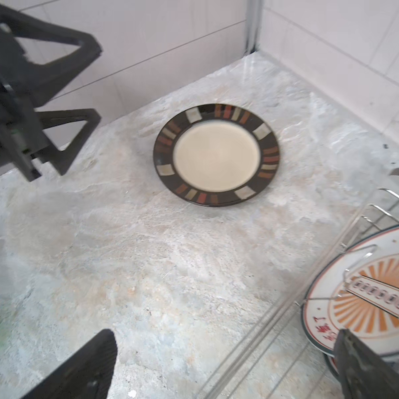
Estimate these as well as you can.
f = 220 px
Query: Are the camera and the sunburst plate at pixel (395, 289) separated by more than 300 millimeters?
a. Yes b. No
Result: b
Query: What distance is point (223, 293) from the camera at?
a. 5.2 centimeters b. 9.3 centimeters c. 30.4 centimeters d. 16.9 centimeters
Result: c
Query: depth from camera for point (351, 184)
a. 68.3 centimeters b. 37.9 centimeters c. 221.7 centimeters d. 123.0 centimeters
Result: b
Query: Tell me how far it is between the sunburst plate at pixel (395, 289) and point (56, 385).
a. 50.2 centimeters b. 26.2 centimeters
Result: b
